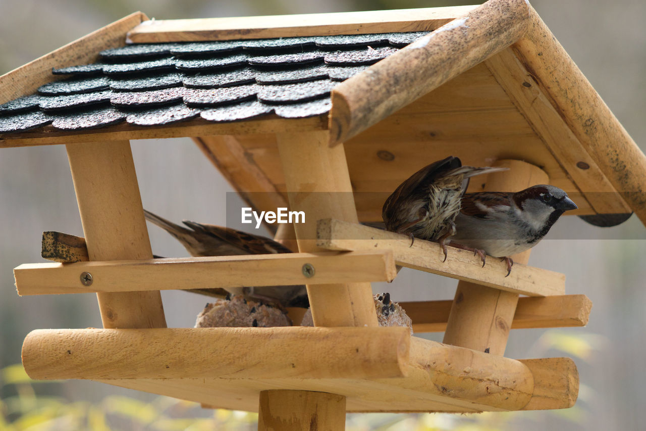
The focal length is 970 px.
[request] Seen from the camera, which is farther off, the house sparrow at (234, 247) or the wooden perch at (205, 271)?
A: the wooden perch B: the house sparrow
[reply] B
[request] For this image, determine the depth of the point at (358, 275).
A: 22.4 in B: 9.9 in C: 14.9 in
[reply] A
[request] Find the real distance, not the image one, between the point at (262, 116) and the house sparrow at (234, 247).
A: 9.8 in B: 4.7 in
[reply] A
[request] Camera-wise, the point at (482, 293) or the point at (262, 116), which is closer?
A: the point at (262, 116) B: the point at (482, 293)
[reply] A
[request] quick q: the point at (52, 264) under 60 in from the cam?
A: Yes B: No
[reply] A
[request] Quick check: how far is the wooden perch at (205, 271) from the point at (482, 293)?
A: 10.4 in B: 21.4 in
[reply] A
